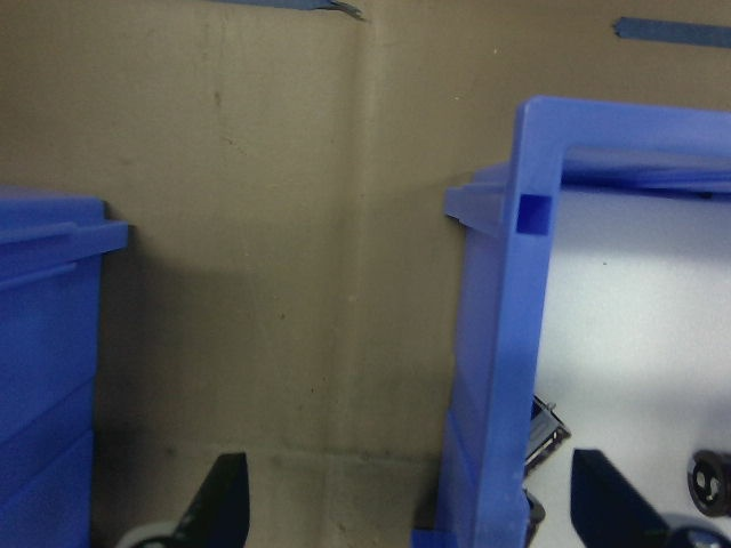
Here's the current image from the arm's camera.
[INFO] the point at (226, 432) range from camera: 268 millimeters
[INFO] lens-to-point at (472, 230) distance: 242 millimeters
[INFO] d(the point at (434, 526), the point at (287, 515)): 77 millimeters
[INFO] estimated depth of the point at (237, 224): 252 millimeters
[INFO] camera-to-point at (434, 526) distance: 275 millimeters
